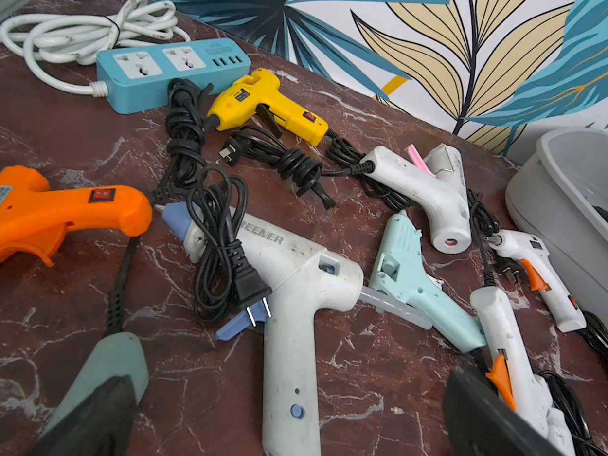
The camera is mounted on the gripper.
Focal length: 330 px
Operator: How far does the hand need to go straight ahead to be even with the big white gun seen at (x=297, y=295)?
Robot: 4.9 inches.
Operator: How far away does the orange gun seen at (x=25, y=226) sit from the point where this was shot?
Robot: 7.9 inches.
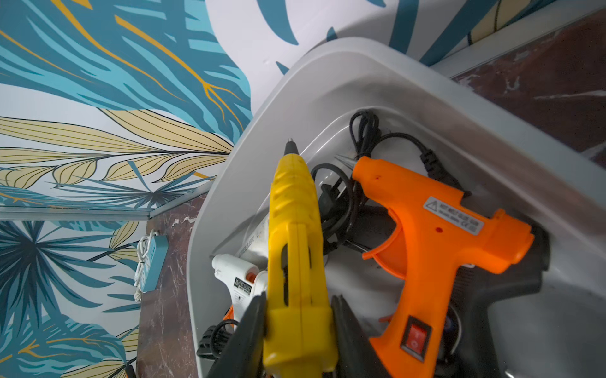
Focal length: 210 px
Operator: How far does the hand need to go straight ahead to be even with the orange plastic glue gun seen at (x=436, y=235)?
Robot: 1.4 inches.
